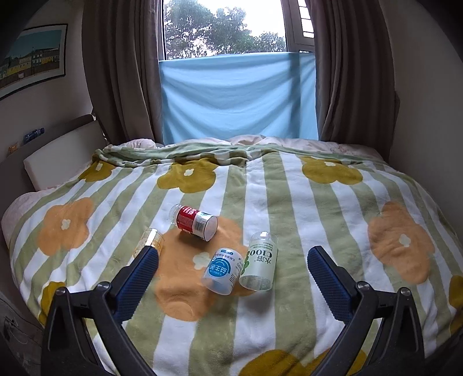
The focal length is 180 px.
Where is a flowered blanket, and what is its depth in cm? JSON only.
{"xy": [375, 221], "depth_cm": 38.6}
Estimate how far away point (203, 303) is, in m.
0.294
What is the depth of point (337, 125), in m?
0.871
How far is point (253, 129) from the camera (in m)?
1.139
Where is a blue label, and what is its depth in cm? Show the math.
Location: (219, 267)
Endpoints: (208, 267), (230, 267)
Span in pixels = 230 - 208 = 22 px
Real span ~ 3.9 cm
Depth = focal length * real span / span in pixels = 180 * 3.9 / 22 = 31.9 cm
